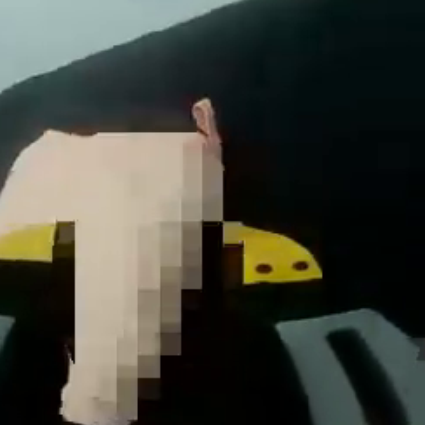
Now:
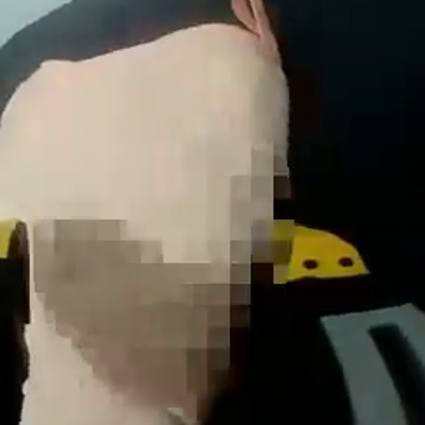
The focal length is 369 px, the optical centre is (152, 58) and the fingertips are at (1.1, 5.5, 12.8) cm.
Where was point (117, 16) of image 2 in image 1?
[109, 90]
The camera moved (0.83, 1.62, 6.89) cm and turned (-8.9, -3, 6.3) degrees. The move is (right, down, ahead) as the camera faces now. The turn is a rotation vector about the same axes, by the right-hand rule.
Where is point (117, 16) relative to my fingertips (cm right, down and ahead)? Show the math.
Match in image 1: (109, 90)
Lens distortion: small
With the camera's turn undone = (109, 90) rotated by (8.9, 3, -6.3) degrees = (129, 36)
Shift in y = 36 - 16 = 20 px
Pixels from centre = 36 - 58 = -22 px
Depth = (focal length · move down - pixels from centre · move ahead) / shift = (369 · 1.62 - (-22) · 6.89) / 20 = (597.78 - (-151.58)) / 20 = 749.36 / 20 = 37.5 cm
Right of the camera = (x - centre x) · depth / focal length = (117 - 152) · 37.5 / 369 = -3.6 cm
Down from the camera = (y - centre y) · depth / focal length = (16 - 58) · 37.5 / 369 = -4.3 cm
From the fingertips = (right, down, depth) - fingertips = (-3.6, -4.3, 37.5) - (1.1, 5.5, 12.8) = (-4.7, -9.8, 24.7) cm
Between the fingers? no
